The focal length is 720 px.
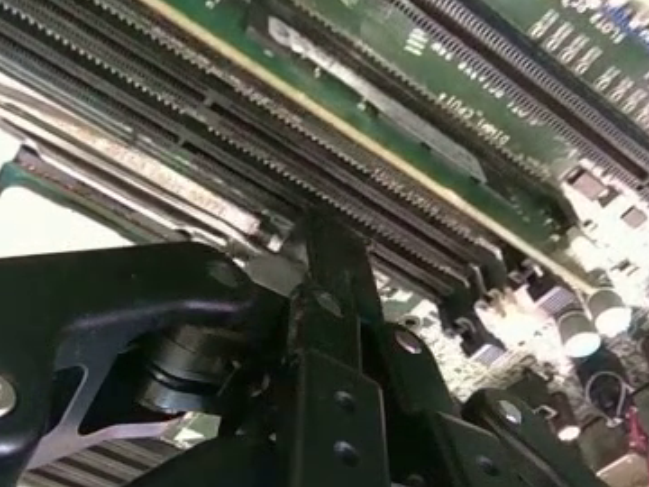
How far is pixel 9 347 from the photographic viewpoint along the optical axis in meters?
0.075

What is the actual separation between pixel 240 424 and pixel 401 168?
2.50 inches

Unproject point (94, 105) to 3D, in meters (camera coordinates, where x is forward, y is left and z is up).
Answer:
(0.141, 0.046, 0.027)

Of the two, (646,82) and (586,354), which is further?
(586,354)

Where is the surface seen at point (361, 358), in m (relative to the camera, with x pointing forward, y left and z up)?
(0.121, -0.006, -0.019)

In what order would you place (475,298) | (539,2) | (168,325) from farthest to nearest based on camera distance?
(475,298)
(539,2)
(168,325)

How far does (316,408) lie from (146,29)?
8.2 cm

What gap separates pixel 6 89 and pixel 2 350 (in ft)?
0.267

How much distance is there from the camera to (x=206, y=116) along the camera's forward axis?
143 millimetres

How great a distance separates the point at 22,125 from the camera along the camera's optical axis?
14.1 cm

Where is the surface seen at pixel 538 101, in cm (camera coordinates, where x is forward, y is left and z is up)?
(13.8, -4.0, 2.6)

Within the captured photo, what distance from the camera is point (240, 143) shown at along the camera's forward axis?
0.147m

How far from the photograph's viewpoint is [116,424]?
0.099 metres

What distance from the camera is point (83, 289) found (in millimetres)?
91

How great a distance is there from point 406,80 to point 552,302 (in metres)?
0.056

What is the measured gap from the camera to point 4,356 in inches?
2.90

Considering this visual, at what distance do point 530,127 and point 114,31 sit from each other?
0.278 feet

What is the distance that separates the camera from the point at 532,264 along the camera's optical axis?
0.497ft

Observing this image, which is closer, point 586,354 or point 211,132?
point 211,132

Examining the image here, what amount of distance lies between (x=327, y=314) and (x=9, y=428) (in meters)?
0.060

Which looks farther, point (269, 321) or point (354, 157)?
point (354, 157)

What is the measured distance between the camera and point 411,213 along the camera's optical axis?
158 mm

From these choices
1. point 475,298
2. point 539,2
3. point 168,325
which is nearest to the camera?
point 168,325
